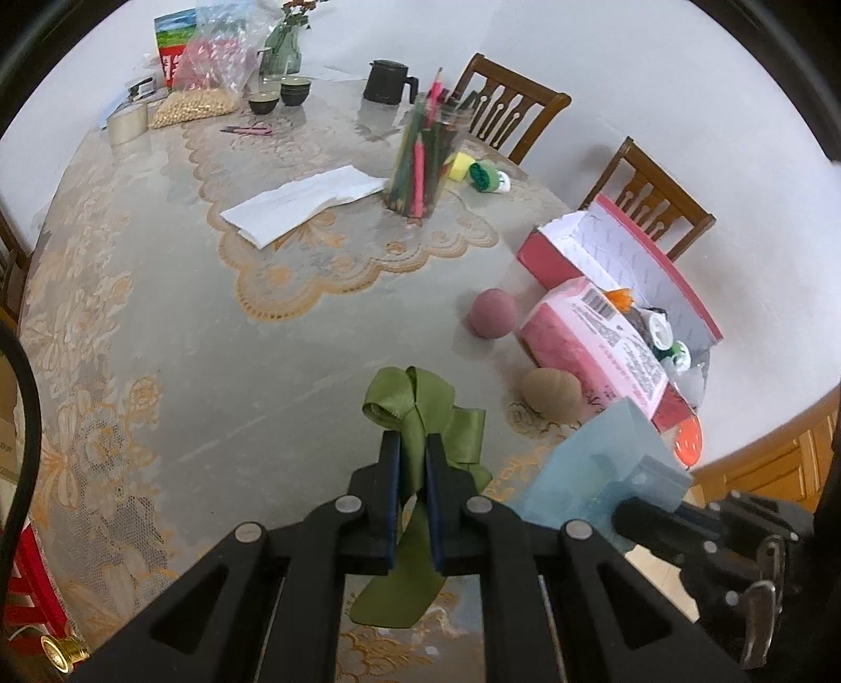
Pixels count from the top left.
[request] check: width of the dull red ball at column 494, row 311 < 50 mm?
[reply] Yes
